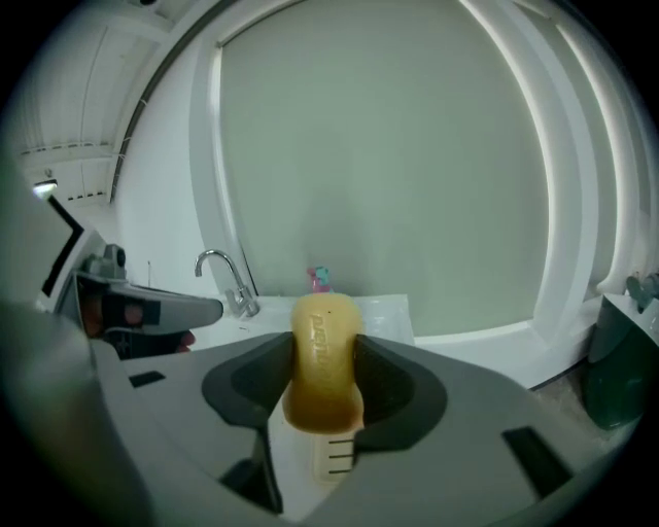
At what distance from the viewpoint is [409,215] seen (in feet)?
1.66

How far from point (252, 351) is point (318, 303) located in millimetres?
50

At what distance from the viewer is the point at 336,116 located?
0.45 m

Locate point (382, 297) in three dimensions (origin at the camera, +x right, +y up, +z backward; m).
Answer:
(0.144, -0.100, -0.408)

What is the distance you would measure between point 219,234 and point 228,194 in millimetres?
219

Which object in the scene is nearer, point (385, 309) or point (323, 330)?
point (323, 330)

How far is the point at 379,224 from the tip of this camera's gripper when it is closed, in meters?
0.51

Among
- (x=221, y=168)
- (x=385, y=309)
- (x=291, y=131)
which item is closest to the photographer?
(x=385, y=309)

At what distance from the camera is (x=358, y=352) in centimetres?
8.8

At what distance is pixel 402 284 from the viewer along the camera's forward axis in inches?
23.24

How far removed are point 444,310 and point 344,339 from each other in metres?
0.70

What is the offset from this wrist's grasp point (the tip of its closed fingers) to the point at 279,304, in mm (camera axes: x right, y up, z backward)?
(-165, -93, -403)

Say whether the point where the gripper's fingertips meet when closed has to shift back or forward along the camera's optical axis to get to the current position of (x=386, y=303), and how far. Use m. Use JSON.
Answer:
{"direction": "forward", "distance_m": 0.293}

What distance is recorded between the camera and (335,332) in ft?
0.31

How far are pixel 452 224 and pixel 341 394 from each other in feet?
2.03

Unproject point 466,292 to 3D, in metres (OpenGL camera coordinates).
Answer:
(0.569, -0.130, -0.517)

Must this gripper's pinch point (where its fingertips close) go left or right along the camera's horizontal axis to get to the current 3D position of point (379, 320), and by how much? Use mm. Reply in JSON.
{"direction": "right", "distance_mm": 139}

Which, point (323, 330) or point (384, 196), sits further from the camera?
point (384, 196)

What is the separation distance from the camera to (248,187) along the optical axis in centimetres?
64.4

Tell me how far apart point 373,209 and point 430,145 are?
12.23 inches

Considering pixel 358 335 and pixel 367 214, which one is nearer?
pixel 358 335

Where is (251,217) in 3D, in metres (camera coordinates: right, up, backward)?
(-0.375, 0.212, -0.689)

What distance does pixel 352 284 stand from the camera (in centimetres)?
65.1

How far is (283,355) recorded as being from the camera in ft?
0.27

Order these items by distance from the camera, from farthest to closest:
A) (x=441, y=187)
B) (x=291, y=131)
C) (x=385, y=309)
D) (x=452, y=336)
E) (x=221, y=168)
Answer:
1. (x=221, y=168)
2. (x=452, y=336)
3. (x=291, y=131)
4. (x=441, y=187)
5. (x=385, y=309)

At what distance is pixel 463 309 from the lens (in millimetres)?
540

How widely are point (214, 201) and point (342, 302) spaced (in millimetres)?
839
